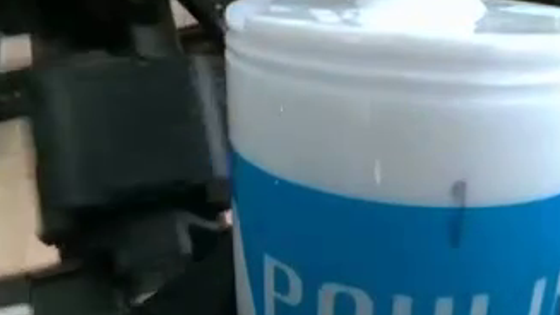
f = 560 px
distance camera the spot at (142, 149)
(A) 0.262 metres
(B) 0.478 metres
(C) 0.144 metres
C
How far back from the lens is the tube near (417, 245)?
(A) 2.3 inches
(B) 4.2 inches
A
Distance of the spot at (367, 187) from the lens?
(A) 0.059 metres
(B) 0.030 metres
A
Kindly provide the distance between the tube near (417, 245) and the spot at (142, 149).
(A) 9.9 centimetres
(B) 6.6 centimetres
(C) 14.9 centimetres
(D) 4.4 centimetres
A
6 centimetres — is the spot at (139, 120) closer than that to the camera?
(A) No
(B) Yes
A
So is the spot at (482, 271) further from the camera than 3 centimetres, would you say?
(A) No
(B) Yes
B
